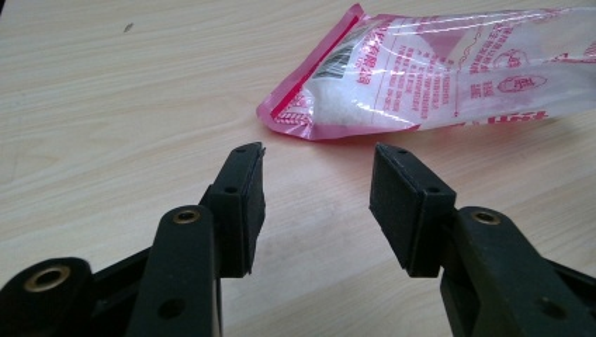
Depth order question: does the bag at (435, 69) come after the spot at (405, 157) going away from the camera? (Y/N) Y.
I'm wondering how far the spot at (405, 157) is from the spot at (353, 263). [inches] 3.0 in.
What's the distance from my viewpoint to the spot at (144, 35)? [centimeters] 27.1 cm.
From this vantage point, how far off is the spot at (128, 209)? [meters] 0.170 m.
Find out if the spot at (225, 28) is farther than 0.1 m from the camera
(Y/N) Y.
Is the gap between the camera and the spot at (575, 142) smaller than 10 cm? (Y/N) N.
